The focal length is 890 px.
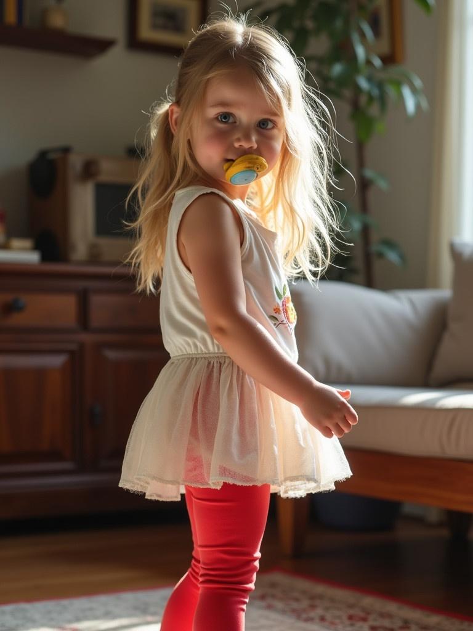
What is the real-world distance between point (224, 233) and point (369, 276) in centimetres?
194

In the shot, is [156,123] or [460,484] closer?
[156,123]

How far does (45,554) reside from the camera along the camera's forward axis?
2326 millimetres

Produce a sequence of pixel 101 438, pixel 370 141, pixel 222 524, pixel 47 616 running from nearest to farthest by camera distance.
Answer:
pixel 222 524
pixel 47 616
pixel 101 438
pixel 370 141

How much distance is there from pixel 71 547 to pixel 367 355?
3.14 ft

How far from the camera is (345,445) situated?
6.74 feet

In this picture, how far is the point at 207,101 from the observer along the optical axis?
1.12 meters

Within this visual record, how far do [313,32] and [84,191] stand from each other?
2.94 feet

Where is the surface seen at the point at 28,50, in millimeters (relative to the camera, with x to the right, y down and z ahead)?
(-749, -953, 3191)

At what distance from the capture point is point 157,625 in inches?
66.1

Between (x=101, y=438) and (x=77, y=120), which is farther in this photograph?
(x=77, y=120)

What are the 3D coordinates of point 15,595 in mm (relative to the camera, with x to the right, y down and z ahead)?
(-472, 599, 1895)

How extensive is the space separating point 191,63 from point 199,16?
2.48 metres

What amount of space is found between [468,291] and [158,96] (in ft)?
5.39

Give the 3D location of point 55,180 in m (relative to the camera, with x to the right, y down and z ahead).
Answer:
(-0.60, -0.45, 2.95)

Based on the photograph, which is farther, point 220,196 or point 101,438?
point 101,438

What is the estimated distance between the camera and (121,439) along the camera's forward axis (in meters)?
2.71

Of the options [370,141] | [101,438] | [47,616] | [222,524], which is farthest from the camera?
[370,141]

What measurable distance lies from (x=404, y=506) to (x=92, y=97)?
186 centimetres

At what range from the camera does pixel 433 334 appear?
2.45 m

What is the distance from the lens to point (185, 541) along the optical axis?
2.48 m

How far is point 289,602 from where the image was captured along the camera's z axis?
5.99 ft

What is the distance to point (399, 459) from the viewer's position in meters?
1.92
